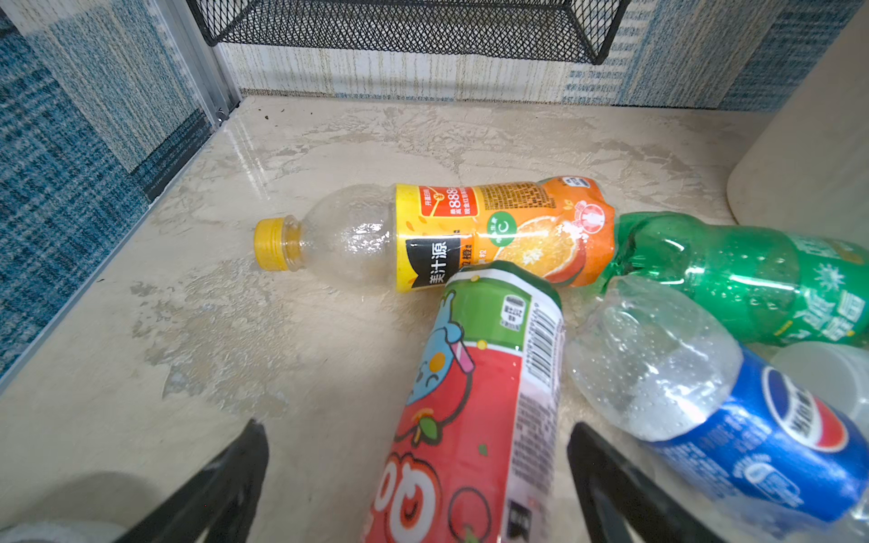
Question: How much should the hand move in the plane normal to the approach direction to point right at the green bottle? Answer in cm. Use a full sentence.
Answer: In the plane at right angles to the fingers, the tool must move to align with the green bottle by 17.1 cm to the right and 1.2 cm up.

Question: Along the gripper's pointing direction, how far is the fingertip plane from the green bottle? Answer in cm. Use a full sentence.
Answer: In the pointing direction, the distance still to close between the jaws and the green bottle is 6.2 cm.

